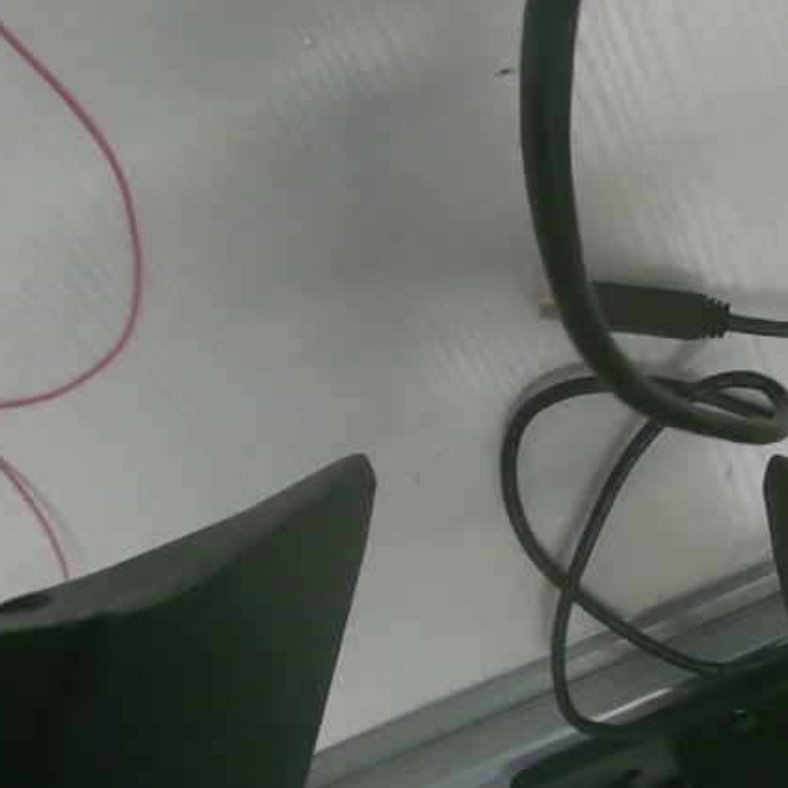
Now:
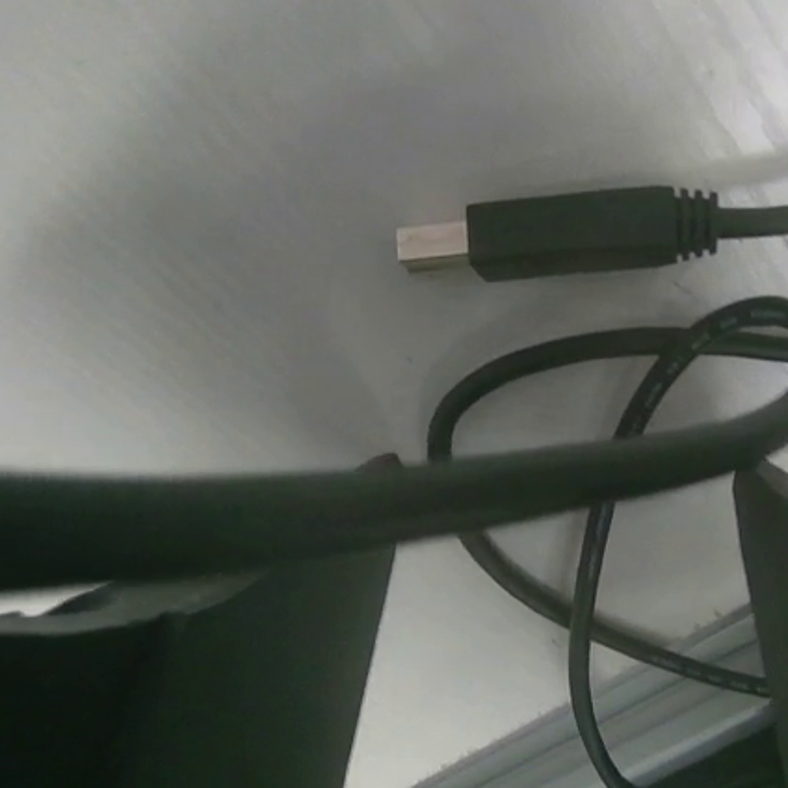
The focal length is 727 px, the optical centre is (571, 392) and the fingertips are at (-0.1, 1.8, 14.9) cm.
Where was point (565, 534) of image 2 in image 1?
[575, 514]
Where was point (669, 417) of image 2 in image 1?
[666, 441]
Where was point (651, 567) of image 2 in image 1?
[623, 556]
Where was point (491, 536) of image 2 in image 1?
[524, 505]
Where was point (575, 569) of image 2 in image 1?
[576, 544]
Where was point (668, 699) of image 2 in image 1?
[612, 670]
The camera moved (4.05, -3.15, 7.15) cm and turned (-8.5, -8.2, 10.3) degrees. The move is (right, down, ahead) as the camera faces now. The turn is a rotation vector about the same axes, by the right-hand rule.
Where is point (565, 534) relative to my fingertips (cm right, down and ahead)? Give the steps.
Same point in image 1: (575, 514)
Lens distortion: small
Corrected for the turn = (575, 514) rotated by (8.5, 8.2, -10.3) degrees = (691, 394)
Parallax in y = 394 - 534 = -140 px
Pixels from centre = 394 - 392 = 2 px
Depth = (focal length × move down - pixels from centre × move ahead) / parallax = (727 × (-3.15) - 2 × 7.15) / (-140) = (-2290.05 - 14.3) / (-140) = -2304.35 / (-140) = 16.5 cm
Right of the camera = (x - centre x) × depth / focal length = (565 - 571) × 16.5 / 727 = -0.1 cm
Down from the camera = (y - centre y) × depth / focal length = (534 - 392) × 16.5 / 727 = 3.2 cm
From the fingertips = (right, down, depth) - fingertips = (-0.1, 3.2, 16.5) - (-0.1, 1.8, 14.9) = (0.0, 1.4, 1.6) cm
Between the fingers? no
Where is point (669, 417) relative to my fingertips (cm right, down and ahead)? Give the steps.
Same point in image 1: (666, 441)
Lens distortion: small
Corrected for the turn = (666, 441) rotated by (8.5, 8.2, -10.3) degrees = (772, 305)
Parallax in y = 305 - 417 = -112 px
Pixels from centre = 305 - 392 = -87 px
Depth = (focal length × move down - pixels from centre × move ahead) / parallax = (727 × (-3.15) - (-87) × 7.15) / (-112) = (-2290.05 - (-622.05)) / (-112) = -1668 / (-112) = 14.9 cm
Right of the camera = (x - centre x) × depth / focal length = (669 - 571) × 14.9 / 727 = 2.0 cm
Down from the camera = (y - centre y) × depth / focal length = (417 - 392) × 14.9 / 727 = 0.5 cm
From the fingertips = (right, down, depth) - fingertips = (2.0, 0.5, 14.9) - (-0.1, 1.8, 14.9) = (2.1, -1.3, 0.0) cm
Between the fingers? maybe
